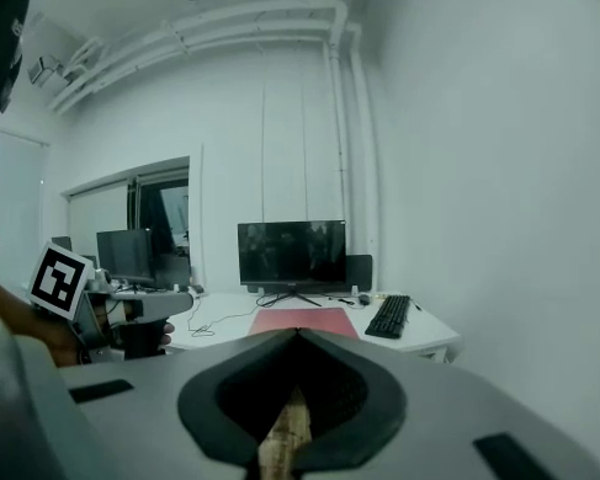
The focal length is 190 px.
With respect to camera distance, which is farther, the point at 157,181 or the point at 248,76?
the point at 157,181

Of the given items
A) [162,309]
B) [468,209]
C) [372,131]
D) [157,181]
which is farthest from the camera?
[157,181]

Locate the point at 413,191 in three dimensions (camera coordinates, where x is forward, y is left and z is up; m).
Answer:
(1.081, -0.734, 0.316)

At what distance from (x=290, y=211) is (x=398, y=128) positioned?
1.01m

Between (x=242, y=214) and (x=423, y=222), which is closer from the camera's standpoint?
(x=423, y=222)

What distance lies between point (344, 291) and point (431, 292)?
527 mm

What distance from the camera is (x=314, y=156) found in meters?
1.25

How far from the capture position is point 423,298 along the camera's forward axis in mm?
988

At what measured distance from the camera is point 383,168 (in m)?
1.22

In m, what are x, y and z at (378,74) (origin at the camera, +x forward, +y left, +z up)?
(1.202, -0.668, 1.410)

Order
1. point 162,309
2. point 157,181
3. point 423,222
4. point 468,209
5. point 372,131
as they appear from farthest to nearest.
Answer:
point 157,181
point 372,131
point 423,222
point 468,209
point 162,309

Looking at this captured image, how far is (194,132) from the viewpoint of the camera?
126.2 cm

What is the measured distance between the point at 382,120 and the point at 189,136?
60.14 inches

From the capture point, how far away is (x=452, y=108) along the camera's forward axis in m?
0.64

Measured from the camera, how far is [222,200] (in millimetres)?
1284

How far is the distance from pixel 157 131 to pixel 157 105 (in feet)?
1.01

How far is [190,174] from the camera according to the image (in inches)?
49.81

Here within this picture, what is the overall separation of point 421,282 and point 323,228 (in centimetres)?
69.8

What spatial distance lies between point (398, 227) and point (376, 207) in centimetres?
23.0

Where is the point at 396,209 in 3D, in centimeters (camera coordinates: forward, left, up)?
(121.9, -67.6, 21.3)

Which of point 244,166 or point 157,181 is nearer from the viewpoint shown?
point 244,166

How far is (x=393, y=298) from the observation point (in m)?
0.97

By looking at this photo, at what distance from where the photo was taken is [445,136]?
2.394 ft
